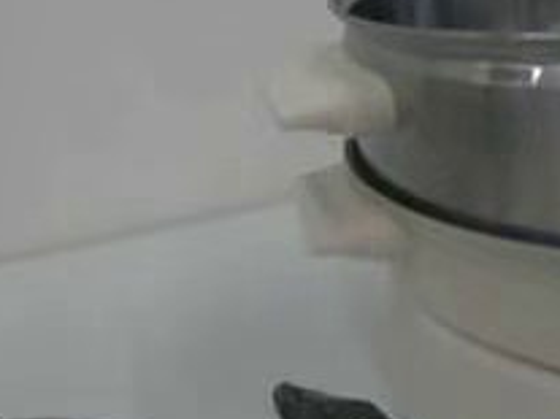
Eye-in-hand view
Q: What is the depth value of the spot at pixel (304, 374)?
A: Roughly 21.0 inches.
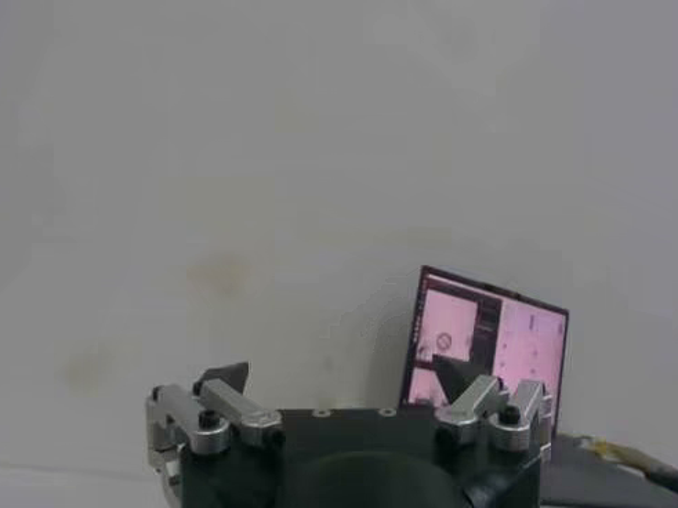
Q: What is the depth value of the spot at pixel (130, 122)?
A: Roughly 26.4 inches.
